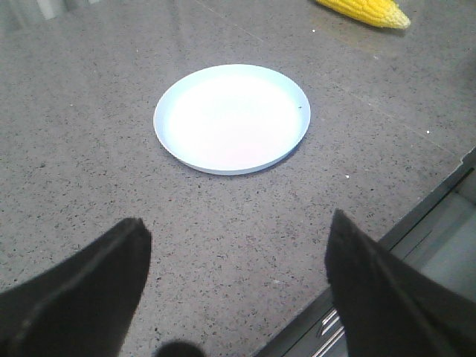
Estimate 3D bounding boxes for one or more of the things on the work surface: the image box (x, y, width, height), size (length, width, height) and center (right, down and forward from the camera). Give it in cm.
- white plate: [153, 65, 157, 110], [17.4, 17.3, 1.9], [-0.7, -7.5, 43.8] cm

